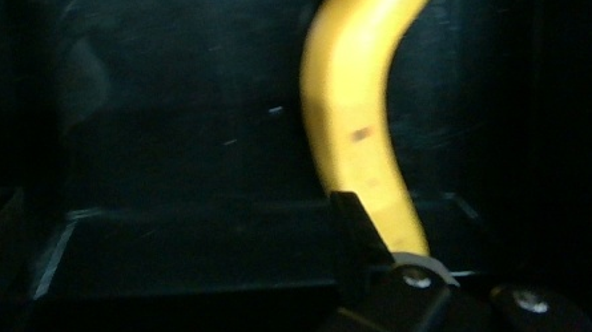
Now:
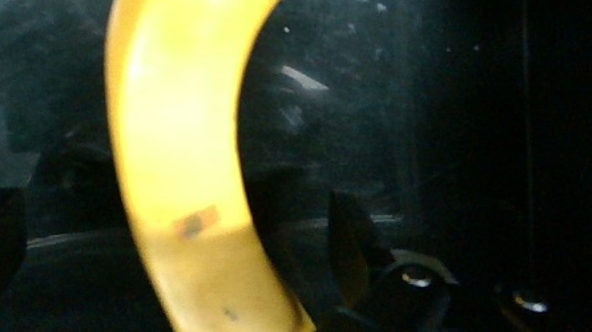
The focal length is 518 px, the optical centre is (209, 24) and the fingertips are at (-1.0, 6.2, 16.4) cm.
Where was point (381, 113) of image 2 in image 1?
[449, 88]
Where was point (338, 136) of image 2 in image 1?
[423, 99]
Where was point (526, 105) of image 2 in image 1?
[532, 90]
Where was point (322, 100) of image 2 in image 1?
[416, 78]
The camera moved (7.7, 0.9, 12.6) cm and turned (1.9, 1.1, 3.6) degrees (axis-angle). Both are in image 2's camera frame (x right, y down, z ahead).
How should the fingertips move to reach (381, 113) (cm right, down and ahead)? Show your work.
Same point in image 1: (449, 88)
Lens distortion: small
Corrected for the turn = (449, 88) rotated by (-1.9, -1.1, -3.6) degrees = (442, 90)
Parallax in x = 442 − 381 = 61 px
Pixels from centre = 442 − 209 = 233 px
Depth = (focal length × move right − pixels from centre × move ahead) / parallax = (518 × 7.7 − 233 × 12.6) / 61 = (3988.6 − 2935.8) / 61 = 1052.8 / 61 = 17.3 cm
Right of the camera = (x − centre x) × depth / focal length = (381 − 209) × 17.3 / 518 = 5.7 cm
Down from the camera = (y − centre y) × depth / focal length = (113 − 24) × 17.3 / 518 = 3.0 cm
From the fingertips = (right, down, depth) − fingertips = (5.7, 3.0, 17.3) − (-1.0, 6.2, 16.4) = (6.7, -3.2, 0.9) cm
Would the fingertips close on that exact spot? no
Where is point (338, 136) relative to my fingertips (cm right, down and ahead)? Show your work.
Same point in image 1: (423, 99)
Lens distortion: small
Corrected for the turn = (423, 99) rotated by (-1.9, -1.1, -3.6) degrees = (417, 103)
Parallax in x = 417 − 338 = 79 px
Pixels from centre = 417 − 209 = 208 px
Depth = (focal length × move right − pixels from centre × move ahead) / parallax = (518 × 7.7 − 208 × 12.6) / 79 = (3988.6 − 2620.8) / 79 = 1367.8 / 79 = 17.3 cm
Right of the camera = (x − centre x) × depth / focal length = (338 − 209) × 17.3 / 518 = 4.3 cm
Down from the camera = (y − centre y) × depth / focal length = (136 − 24) × 17.3 / 518 = 3.7 cm
From the fingertips = (right, down, depth) − fingertips = (4.3, 3.7, 17.3) − (-1.0, 6.2, 16.4) = (5.3, -2.5, 0.9) cm
Would the fingertips close on that exact spot? no
